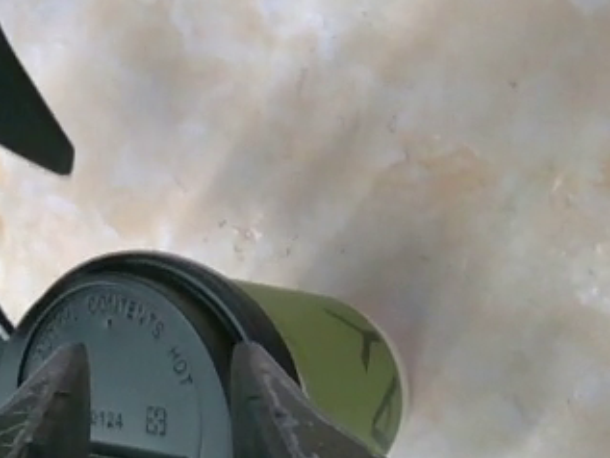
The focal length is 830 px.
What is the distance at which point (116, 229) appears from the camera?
13.56 inches

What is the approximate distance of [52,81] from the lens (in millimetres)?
366

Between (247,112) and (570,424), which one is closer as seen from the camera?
(570,424)

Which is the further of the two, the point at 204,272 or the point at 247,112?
the point at 247,112

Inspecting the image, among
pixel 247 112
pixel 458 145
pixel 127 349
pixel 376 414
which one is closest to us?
pixel 127 349

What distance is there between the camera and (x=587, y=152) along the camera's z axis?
263 millimetres

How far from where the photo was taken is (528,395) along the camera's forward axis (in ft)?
0.873

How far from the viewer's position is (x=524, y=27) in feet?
0.895

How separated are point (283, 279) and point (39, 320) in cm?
11.9

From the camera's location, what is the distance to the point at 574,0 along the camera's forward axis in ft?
0.875

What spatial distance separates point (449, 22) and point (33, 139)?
141 millimetres

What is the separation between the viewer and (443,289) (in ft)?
0.918

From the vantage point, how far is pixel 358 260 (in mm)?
294

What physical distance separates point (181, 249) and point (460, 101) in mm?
120

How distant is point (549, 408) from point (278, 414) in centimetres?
17.7

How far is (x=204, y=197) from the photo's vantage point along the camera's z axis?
325 millimetres

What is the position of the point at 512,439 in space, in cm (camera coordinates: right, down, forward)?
(6.3, 6.5, 26.7)

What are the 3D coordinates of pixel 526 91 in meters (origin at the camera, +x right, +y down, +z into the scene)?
(0.067, -0.043, 0.272)

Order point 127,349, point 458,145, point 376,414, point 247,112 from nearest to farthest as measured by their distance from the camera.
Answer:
point 127,349 < point 376,414 < point 458,145 < point 247,112

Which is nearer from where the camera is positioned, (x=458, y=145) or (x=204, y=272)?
(x=204, y=272)

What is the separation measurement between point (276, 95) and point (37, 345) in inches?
5.79

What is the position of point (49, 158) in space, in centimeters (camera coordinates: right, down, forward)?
(-7.7, -2.1, 24.2)

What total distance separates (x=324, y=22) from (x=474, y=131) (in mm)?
69
